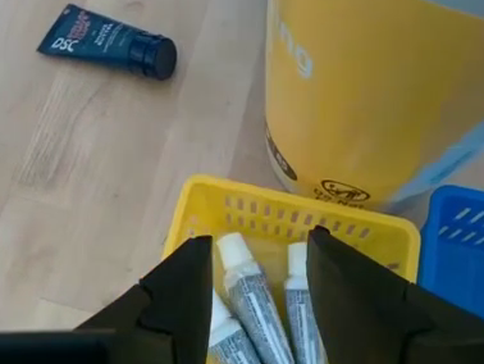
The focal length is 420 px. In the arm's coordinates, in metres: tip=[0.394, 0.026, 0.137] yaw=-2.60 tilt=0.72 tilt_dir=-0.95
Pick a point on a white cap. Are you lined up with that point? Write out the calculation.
White cap: at (236, 255)
Spot straight below the gripper: (253, 288)
Gap right in the image ≈ -0.009 m
Gap up in the image ≈ 0.018 m
Image right, in the arm's axes = (cos(yaw), sin(yaw)) = (cos(-2.60), sin(-2.60)) = (-0.857, -0.516)
Image up, in the arm's axes = (-sin(yaw), cos(yaw)) = (0.516, -0.857)
Move = gap right * image right + gap up * image up = -0.009 * (-0.857, -0.516) + 0.018 * (0.516, -0.857) = (0.017, -0.011) m
Goal = tip + move = (0.394, 0.026) + (0.017, -0.011) = (0.411, 0.015) m
Length of the move = sqrt(0.017^2 + (-0.011)^2) = 0.02025 m
Lined up (within 0.02 m)? 0.02025 >= 0.02, so no
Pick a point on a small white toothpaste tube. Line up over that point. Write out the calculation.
Small white toothpaste tube: at (245, 278)
Spot straight below the gripper: (253, 288)
Gap right in the image ≈ -0.004 m
Gap up in the image ≈ 0.005 m
Image right, in the arm's axes = (cos(yaw), sin(yaw)) = (cos(-2.60), sin(-2.60)) = (-0.857, -0.516)
Image up, in the arm's axes = (-sin(yaw), cos(yaw)) = (0.516, -0.857)
Move = gap right * image right + gap up * image up = -0.004 * (-0.857, -0.516) + 0.005 * (0.516, -0.857) = (0.006, -0.002) m
Goal = tip + move = (0.394, 0.026) + (0.006, -0.002) = (0.400, 0.024) m
Length of the move = sqrt(0.006^2 + (-0.002)^2) = 0.006 m
Lined up before moving (within 0.02 m)? 0.006 < 0.02, so yes
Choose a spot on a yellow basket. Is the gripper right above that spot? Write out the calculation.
Yellow basket: at (224, 206)
Spot straight below the gripper: (253, 288)
Gap right in the image ≈ -0.014 m
Gap up in the image ≈ 0.040 m
Image right, in the arm's axes = (cos(yaw), sin(yaw)) = (cos(-2.60), sin(-2.60)) = (-0.857, -0.516)
Image up, in the arm's axes = (-sin(yaw), cos(yaw)) = (0.516, -0.857)
Move = gap right * image right + gap up * image up = -0.014 * (-0.857, -0.516) + 0.040 * (0.516, -0.857) = (0.033, -0.027) m
Goal = tip + move = (0.394, 0.026) + (0.033, -0.027) = (0.427, -0.001) m
Length of the move = sqrt(0.033^2 + (-0.027)^2) = 0.043 m
Lined up (within 0.02 m)? 0.043 >= 0.02, so no
